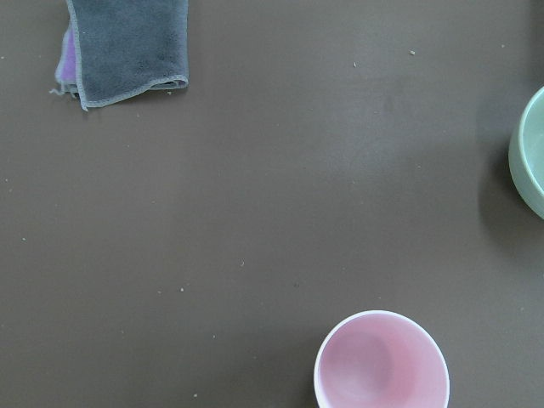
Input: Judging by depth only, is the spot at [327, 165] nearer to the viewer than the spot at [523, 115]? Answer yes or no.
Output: No
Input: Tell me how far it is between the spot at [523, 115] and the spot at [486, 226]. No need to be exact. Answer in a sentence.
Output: I get 4 inches.
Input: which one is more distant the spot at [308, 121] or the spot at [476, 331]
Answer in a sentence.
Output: I'd go with the spot at [308, 121].
